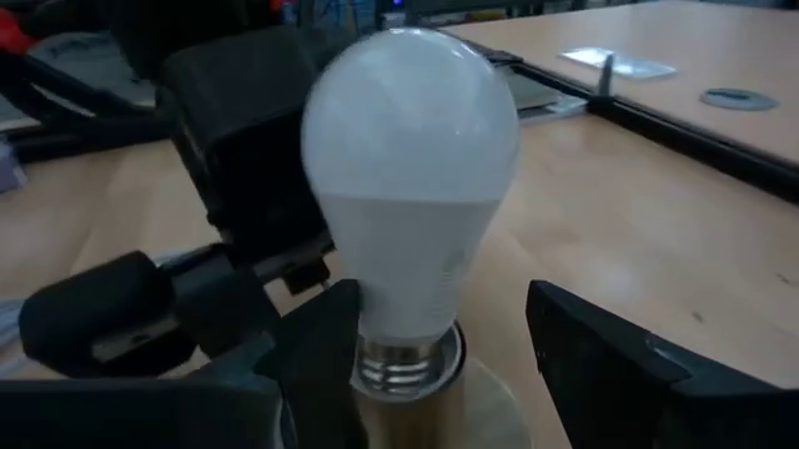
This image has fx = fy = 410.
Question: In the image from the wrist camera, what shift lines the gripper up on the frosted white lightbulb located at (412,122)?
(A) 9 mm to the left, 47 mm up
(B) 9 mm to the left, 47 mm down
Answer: A

